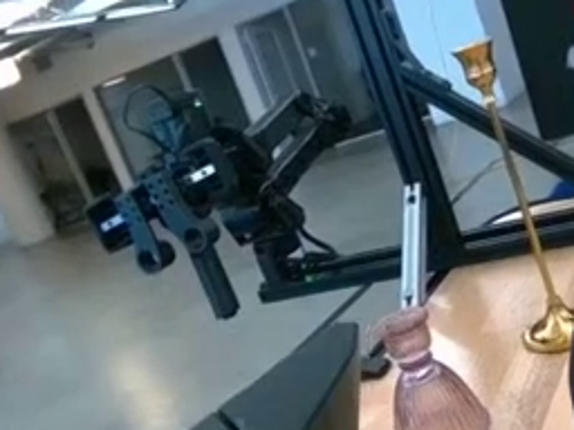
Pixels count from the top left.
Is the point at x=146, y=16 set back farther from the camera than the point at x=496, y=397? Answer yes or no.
Yes.
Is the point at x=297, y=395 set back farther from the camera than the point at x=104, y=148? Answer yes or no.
No.
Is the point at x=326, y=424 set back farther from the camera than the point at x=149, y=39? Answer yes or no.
No.
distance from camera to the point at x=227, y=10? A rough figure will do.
502 centimeters.
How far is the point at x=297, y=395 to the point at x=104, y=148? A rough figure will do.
535 centimeters.
